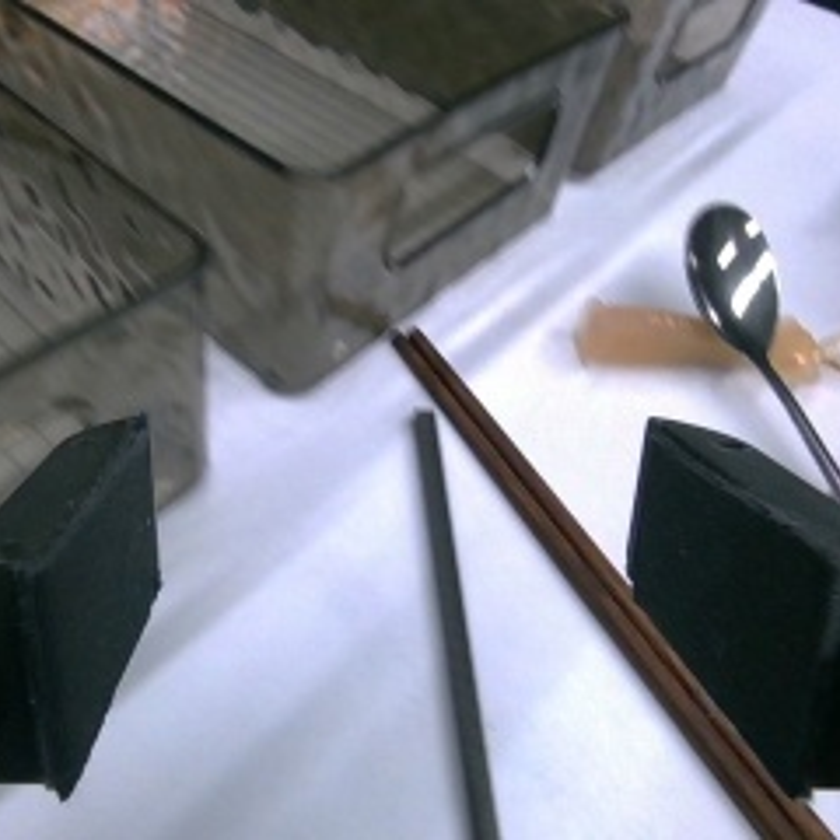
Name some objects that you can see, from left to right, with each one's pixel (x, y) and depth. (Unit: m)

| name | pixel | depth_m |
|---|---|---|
| brown wooden chopstick | [589, 572] | 0.200 |
| wire mesh basket | [673, 54] | 0.299 |

